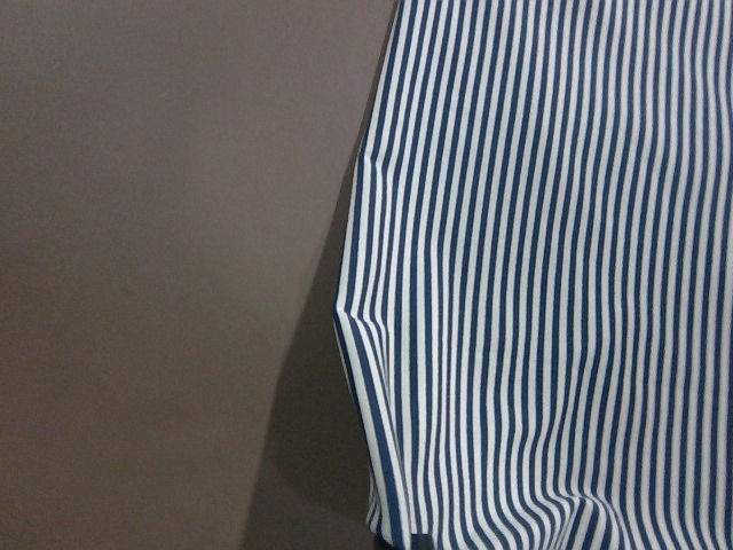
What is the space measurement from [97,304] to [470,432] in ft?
0.549

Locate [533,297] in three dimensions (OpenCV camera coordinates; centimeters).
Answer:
(7.8, 0.9, 24.9)

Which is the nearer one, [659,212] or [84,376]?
[84,376]

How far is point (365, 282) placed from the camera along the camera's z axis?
0.745 feet

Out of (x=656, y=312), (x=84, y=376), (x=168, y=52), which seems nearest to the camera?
(x=84, y=376)

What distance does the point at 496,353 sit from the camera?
0.793 ft

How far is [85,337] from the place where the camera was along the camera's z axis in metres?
0.221

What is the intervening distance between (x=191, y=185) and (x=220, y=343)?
0.070 metres

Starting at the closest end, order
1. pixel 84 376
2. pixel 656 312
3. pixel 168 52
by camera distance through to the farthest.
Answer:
pixel 84 376
pixel 168 52
pixel 656 312

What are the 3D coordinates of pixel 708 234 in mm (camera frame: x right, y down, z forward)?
(170, -22, 264)

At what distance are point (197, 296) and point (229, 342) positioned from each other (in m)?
0.024

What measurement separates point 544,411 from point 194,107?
0.691 feet

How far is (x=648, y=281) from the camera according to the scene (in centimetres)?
26.3

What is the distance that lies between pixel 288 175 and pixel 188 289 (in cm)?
6.5

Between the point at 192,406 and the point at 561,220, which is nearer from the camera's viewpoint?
the point at 192,406

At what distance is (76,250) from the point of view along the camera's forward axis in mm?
226

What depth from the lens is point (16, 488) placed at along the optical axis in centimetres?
21.2

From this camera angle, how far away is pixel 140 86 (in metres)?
0.237

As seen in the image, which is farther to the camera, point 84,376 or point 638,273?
point 638,273

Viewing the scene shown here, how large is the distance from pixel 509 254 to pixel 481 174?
1.55 inches

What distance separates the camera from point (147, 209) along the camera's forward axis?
230 millimetres

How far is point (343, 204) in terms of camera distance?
234 mm

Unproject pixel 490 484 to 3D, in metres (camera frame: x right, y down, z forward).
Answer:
(0.053, 0.089, 0.229)
